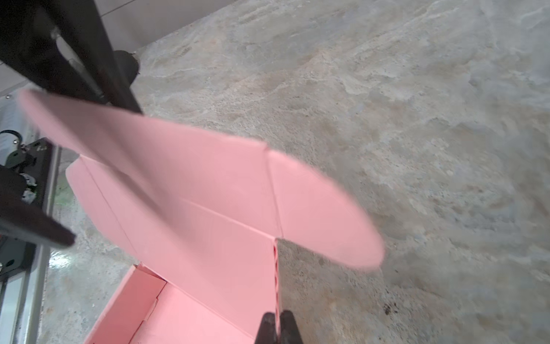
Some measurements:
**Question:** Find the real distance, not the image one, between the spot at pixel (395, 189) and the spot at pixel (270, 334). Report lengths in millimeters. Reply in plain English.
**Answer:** Straight-line distance, the spot at pixel (395, 189) to the spot at pixel (270, 334): 200 millimeters.

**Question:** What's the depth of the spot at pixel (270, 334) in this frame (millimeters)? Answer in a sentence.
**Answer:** From where the picture was taken, the spot at pixel (270, 334) is about 76 millimeters away.

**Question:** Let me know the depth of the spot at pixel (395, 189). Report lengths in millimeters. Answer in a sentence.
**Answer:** The distance between the lens and the spot at pixel (395, 189) is 236 millimeters.

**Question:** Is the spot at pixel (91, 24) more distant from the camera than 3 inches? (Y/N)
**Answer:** Y

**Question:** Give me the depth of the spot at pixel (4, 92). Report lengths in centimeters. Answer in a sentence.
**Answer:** Along the camera's viewing axis, the spot at pixel (4, 92) is 50.6 centimeters out.

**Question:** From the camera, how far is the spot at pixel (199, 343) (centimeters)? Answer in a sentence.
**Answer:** Along the camera's viewing axis, the spot at pixel (199, 343) is 20.1 centimeters out.

